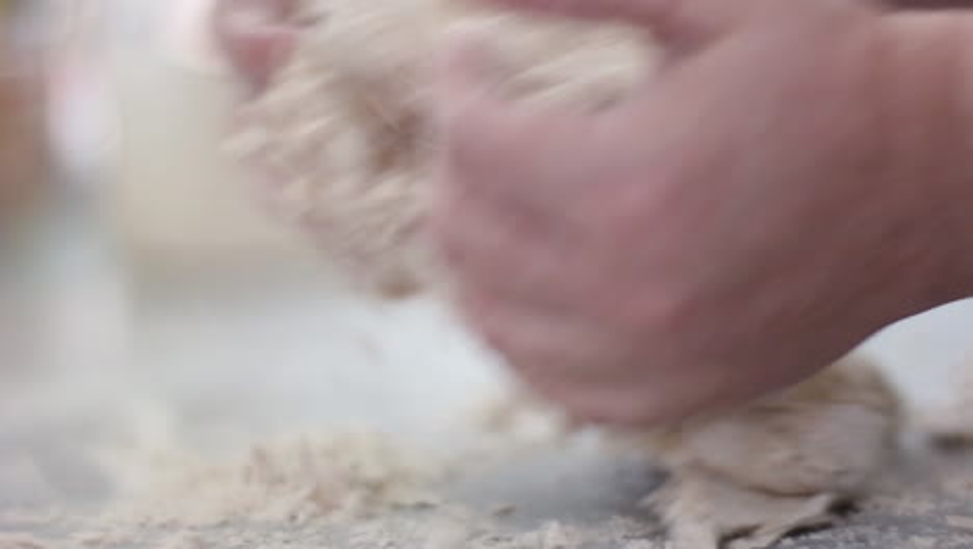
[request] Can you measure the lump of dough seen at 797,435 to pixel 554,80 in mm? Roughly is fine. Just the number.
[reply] 153
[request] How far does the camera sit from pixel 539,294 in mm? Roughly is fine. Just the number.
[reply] 421
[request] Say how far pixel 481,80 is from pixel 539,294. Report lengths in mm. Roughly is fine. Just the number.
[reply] 56
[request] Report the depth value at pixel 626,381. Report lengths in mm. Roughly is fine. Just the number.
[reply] 420
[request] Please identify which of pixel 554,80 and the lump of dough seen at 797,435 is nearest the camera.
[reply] pixel 554,80
